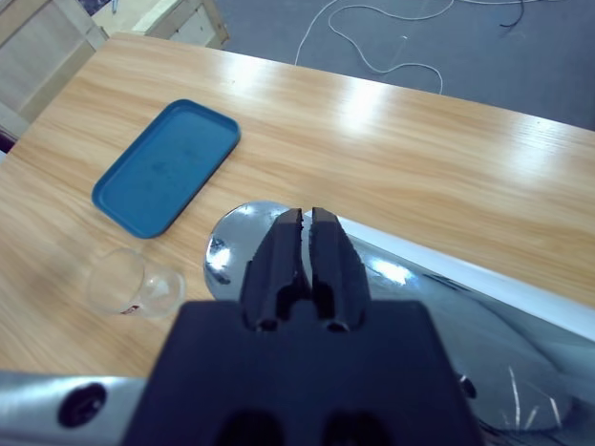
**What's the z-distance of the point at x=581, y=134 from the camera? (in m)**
0.354 m.

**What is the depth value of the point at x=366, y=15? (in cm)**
164.6 cm.

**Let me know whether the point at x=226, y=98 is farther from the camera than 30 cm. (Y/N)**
Y.

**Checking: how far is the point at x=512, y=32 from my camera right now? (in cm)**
138.9 cm.

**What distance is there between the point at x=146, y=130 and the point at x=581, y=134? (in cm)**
64.6 cm.

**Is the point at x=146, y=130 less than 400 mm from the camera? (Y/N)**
N.

